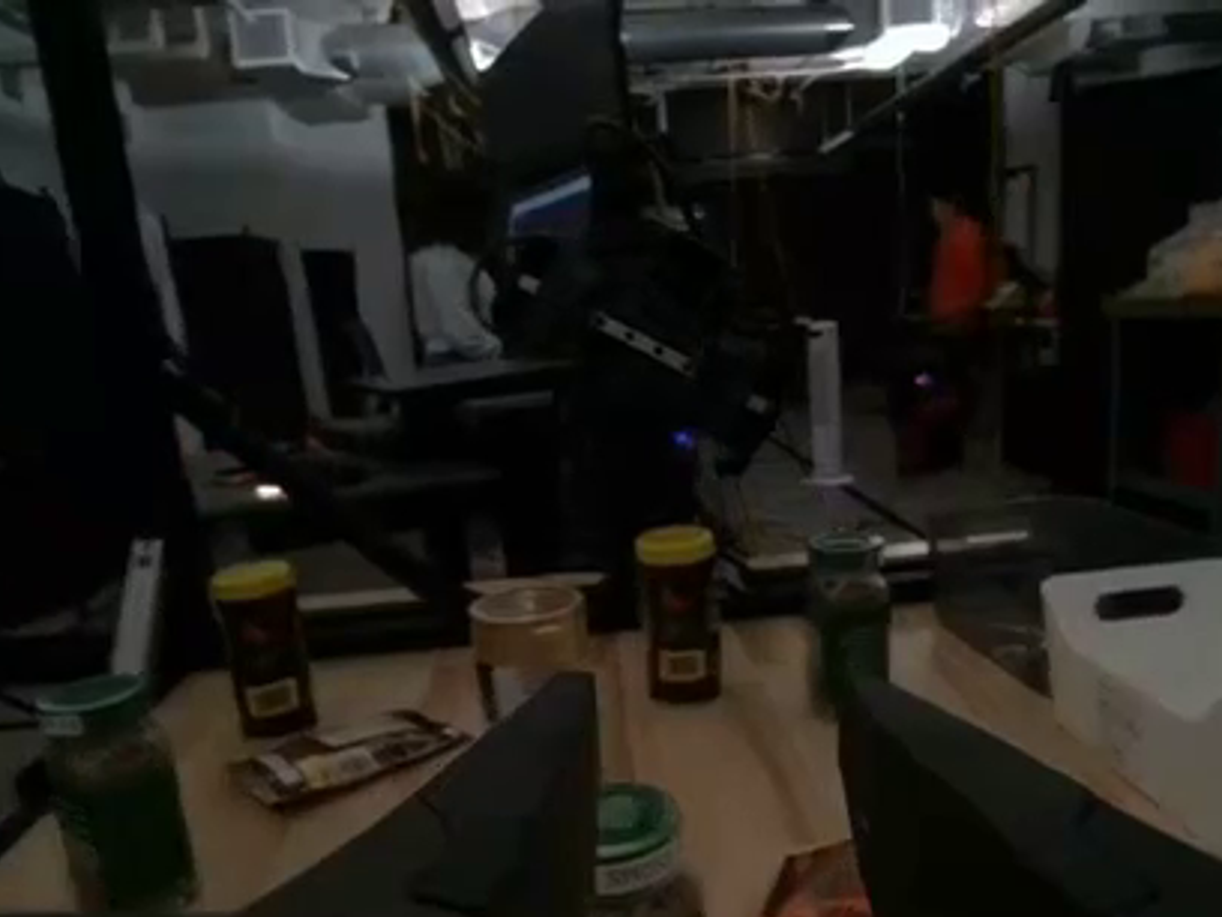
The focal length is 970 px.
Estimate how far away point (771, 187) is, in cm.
444.2
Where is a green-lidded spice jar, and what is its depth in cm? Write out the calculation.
Location: (849, 594)
Edge pixels: (810, 621), (891, 621)
Size in pixels = 891 − 810 = 81 px
Real size ≈ 4.8 cm
Distance = focal length × real size ÷ size in pixels = 970 × 4.8 ÷ 81 = 57.5 cm
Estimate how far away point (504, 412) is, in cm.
122.3
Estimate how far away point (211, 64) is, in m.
3.836
